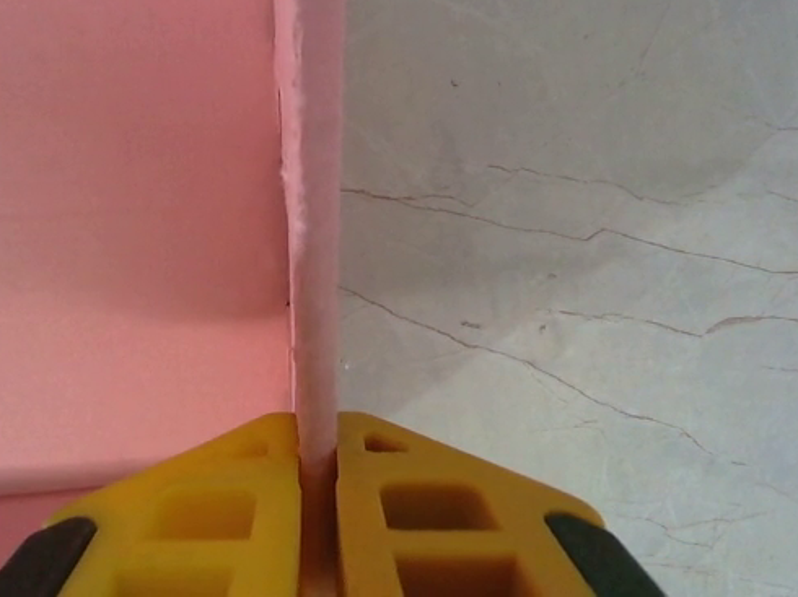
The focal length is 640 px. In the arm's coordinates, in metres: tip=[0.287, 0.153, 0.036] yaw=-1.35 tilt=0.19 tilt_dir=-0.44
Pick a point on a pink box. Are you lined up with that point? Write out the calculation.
Pink box: at (70, 20)
Spot straight below the gripper: (299, 357)
Error right in the picture ~ -0.034 m
Error up in the picture ~ 0.060 m
Picture right, in the arm's axes = (cos(yaw), sin(yaw)) = (cos(-1.35), sin(-1.35)) = (0.219, -0.976)
Picture up, in the arm's axes = (-sin(yaw), cos(yaw)) = (0.976, 0.219)
Move = error right * picture right + error up * picture up = -0.034 * (0.219, -0.976) + 0.060 * (0.976, 0.219) = (0.051, 0.046) m
Goal = tip + move = (0.287, 0.153) + (0.051, 0.046) = (0.338, 0.199) m
Distance to move = sqrt(0.051**2 + 0.046**2) = 0.069 m
Lined up (within 0.02 m)? 0.069 >= 0.02, so no
